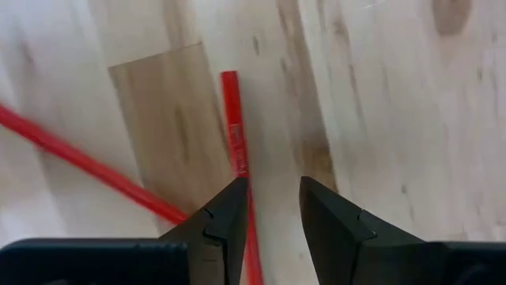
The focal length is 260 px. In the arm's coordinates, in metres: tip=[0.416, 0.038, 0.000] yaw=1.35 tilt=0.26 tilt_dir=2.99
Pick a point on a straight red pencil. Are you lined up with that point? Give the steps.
Straight red pencil: at (240, 161)
Going straight down, the gripper lands at: (277, 184)
Offset right in the picture ≈ -0.017 m
Offset up in the picture ≈ 0.011 m
Picture right, in the arm's axes = (cos(yaw), sin(yaw)) = (cos(1.35), sin(1.35)) = (0.219, 0.976)
Picture up, in the arm's axes = (-sin(yaw), cos(yaw)) = (-0.976, 0.219)
Move = offset right × picture right + offset up × picture up = -0.017 × (0.219, 0.976) + 0.011 × (-0.976, 0.219) = (-0.014, -0.014) m
New position = tip + move = (0.416, 0.038) + (-0.014, -0.014) = (0.402, 0.024) m
Length of the move = √((-0.014)² + (-0.014)²) = 0.01980 m
Lined up (within 0.02 m)? 0.01980 < 0.02, so yes
